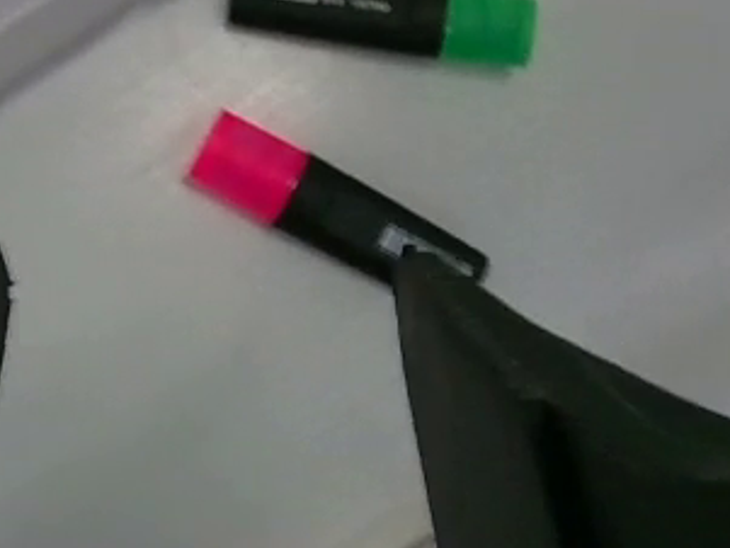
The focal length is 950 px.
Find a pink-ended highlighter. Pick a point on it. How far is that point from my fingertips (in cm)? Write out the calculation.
Where the fingertips would meet: at (198, 269), depth: about 14.9 cm
Pink-ended highlighter: at (258, 173), depth: about 30.3 cm
Ahead = object depth - fingertip depth = 30.3 - 14.9 = 15.4 cm
Right of the fingertips: about 1.2 cm
Down from the fingertips: about -1.2 cm
Distance = sqrt(ahead^2 + right^2 + down^2) = sqrt(15.4^2 + 1.2^2 + (-1.2)^2) = 15.5 cm
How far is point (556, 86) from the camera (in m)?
0.337
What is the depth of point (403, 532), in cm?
31.4
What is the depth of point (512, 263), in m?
0.328
